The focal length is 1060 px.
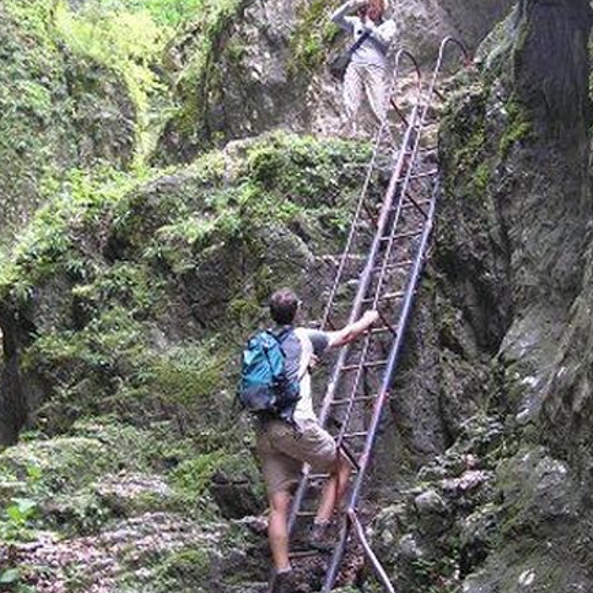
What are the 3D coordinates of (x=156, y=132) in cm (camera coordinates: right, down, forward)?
(-244, -284, 1848)

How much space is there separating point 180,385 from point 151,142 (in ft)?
35.6

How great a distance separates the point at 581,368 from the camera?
503cm

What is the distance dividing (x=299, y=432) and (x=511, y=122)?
2836 mm

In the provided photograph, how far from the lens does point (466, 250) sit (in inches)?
326

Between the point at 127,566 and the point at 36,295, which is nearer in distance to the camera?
the point at 127,566

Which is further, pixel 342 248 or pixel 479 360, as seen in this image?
pixel 342 248

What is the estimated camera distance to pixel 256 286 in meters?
9.23

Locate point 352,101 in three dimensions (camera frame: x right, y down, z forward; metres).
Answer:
(0.63, -2.18, 11.84)

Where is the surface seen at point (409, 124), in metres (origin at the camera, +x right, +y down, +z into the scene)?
(1.07, -1.63, 10.00)

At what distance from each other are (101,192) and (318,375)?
381 centimetres

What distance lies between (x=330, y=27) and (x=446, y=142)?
5327mm

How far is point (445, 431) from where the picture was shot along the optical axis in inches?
317

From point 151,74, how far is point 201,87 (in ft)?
29.4

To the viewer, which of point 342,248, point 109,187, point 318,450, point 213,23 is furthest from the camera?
point 213,23

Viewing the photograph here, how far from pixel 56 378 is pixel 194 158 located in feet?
19.7

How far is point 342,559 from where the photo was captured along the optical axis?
6.86m

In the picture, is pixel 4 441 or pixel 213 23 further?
pixel 213 23

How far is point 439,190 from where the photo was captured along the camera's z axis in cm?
901

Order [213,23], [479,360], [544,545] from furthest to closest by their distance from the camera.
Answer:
[213,23] > [479,360] > [544,545]

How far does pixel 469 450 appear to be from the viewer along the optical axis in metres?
6.14

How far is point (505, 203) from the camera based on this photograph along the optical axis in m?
7.63

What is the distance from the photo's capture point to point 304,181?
32.5 feet
